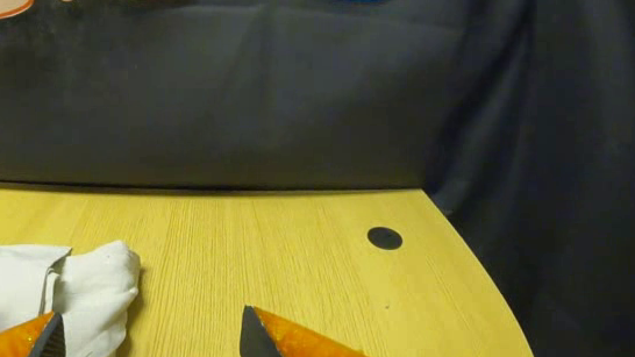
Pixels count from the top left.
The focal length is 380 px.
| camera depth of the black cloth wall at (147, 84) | 47cm |
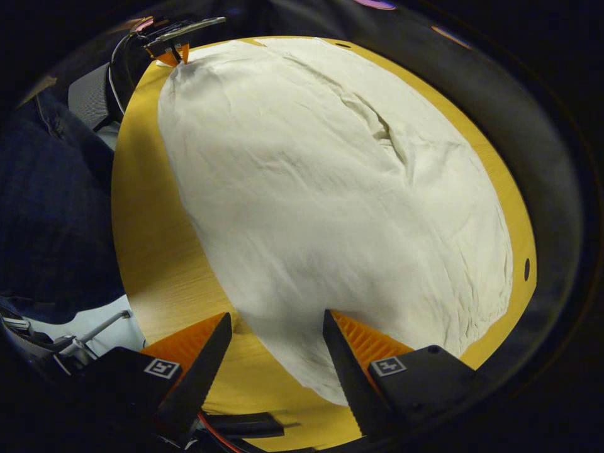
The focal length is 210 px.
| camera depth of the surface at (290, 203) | 16cm |
